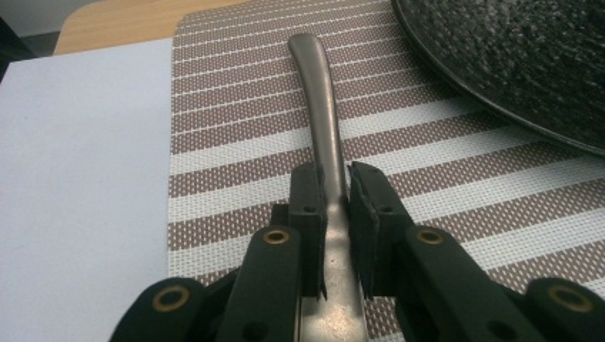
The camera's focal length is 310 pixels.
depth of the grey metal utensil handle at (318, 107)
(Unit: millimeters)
about 126 millimeters

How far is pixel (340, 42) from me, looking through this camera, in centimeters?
about 17.5 centimeters

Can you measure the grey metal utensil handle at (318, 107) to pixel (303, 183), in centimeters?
about 4.9 centimeters

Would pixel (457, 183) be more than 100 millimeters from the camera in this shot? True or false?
true

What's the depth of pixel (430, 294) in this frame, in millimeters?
about 56 millimeters

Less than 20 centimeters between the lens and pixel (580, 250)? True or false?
true

